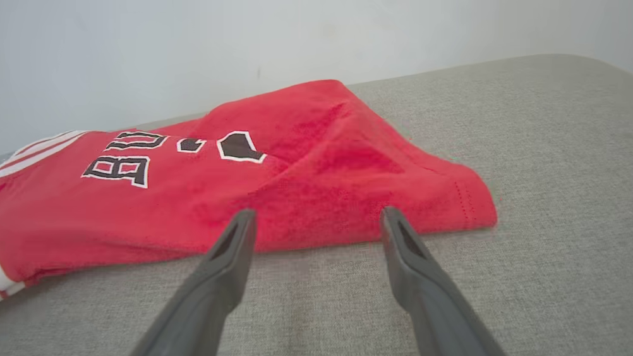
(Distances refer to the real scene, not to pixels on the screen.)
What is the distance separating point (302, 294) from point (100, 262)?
145 mm

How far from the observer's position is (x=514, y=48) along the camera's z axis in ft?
1.76

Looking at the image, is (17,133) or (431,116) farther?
(17,133)

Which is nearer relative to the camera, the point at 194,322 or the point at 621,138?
the point at 194,322

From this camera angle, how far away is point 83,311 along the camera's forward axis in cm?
18.0

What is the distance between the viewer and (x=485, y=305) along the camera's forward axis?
5.39 inches

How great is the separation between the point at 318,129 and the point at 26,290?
0.23 meters

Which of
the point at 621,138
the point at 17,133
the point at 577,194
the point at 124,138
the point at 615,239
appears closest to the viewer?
the point at 615,239

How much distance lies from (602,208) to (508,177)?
0.175 ft

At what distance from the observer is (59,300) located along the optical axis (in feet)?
0.63

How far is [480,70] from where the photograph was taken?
37.6cm

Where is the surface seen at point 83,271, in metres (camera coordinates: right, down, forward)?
(-0.159, 0.064, 0.208)

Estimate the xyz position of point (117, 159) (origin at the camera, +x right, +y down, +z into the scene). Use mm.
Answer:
(-163, -15, 260)

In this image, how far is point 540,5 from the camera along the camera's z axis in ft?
1.64

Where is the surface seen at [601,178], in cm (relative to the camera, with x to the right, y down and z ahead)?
(18.3, 0.0, 18.5)

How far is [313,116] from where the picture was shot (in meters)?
0.24

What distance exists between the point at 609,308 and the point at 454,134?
15.9 cm

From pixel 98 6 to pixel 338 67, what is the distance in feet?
1.34

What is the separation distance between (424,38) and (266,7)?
26.9 cm

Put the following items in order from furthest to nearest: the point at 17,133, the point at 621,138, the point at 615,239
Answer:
the point at 17,133, the point at 621,138, the point at 615,239

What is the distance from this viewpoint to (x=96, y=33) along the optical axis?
55.5 centimetres

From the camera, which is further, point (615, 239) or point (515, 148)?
point (515, 148)

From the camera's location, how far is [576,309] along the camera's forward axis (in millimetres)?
127
